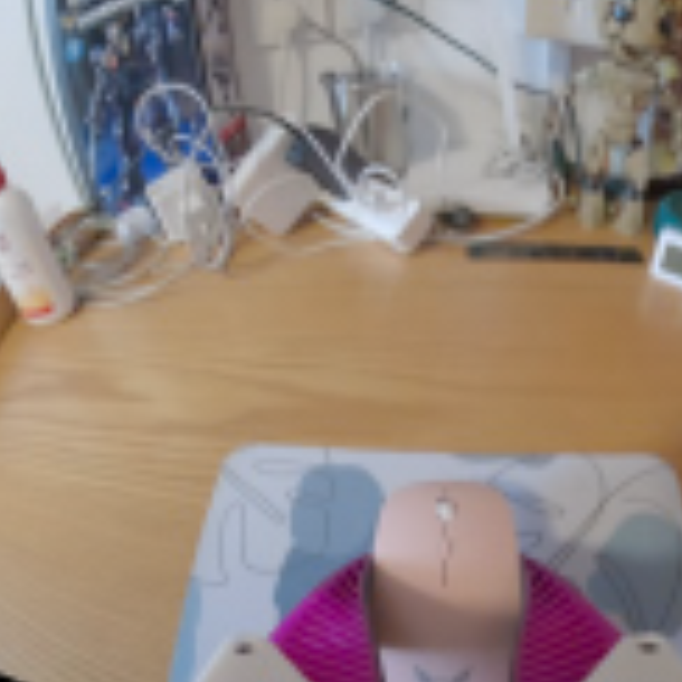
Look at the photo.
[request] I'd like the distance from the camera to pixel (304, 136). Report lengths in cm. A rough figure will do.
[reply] 39
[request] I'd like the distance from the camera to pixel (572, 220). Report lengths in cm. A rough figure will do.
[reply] 42
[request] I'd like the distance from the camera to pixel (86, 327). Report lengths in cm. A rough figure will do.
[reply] 43
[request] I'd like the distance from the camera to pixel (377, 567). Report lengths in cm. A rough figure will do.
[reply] 13
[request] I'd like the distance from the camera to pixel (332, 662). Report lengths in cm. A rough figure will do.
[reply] 9
